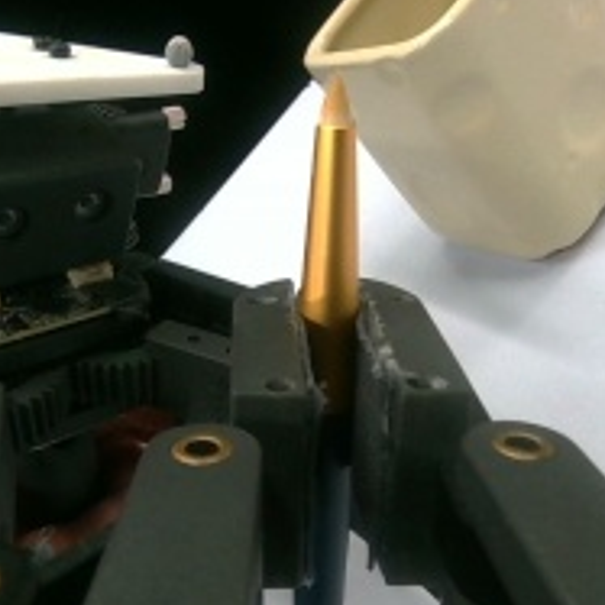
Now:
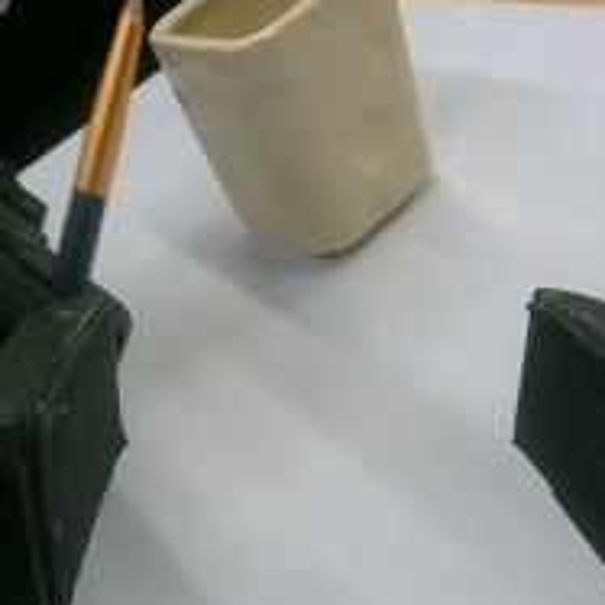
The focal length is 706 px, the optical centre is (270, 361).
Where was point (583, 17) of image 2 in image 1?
out of view
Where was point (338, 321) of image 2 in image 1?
[579, 334]
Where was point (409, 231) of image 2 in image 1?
out of view
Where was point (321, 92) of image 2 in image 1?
[518, 72]
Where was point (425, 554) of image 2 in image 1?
out of view
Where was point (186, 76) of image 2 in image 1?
[353, 93]
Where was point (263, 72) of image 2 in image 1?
[446, 68]
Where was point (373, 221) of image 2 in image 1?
[600, 205]
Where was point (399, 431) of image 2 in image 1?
out of view
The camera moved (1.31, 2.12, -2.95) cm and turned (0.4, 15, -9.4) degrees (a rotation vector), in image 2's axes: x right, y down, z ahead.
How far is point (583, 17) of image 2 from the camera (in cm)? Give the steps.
Same point in image 1: out of view, so can't triangulate
Depth: about 38.5 cm
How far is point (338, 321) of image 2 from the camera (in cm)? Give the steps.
Same point in image 1: (579, 334)
Lens distortion: small
Without the rotation = (579, 334) rotated by (-0.4, -15, 9.4) degrees = (378, 373)
Disparity in y = 373 - 321 = 52 px
Pixels from centre = 373 - 361 = 12 px
Depth = (focal length * move down - pixels from centre * move ahead) / disparity = (706 * 2.12 - 12 * (-2.95)) / 52 = (1496.72 - (-35.4)) / 52 = 1532.12 / 52 = 29.5 cm
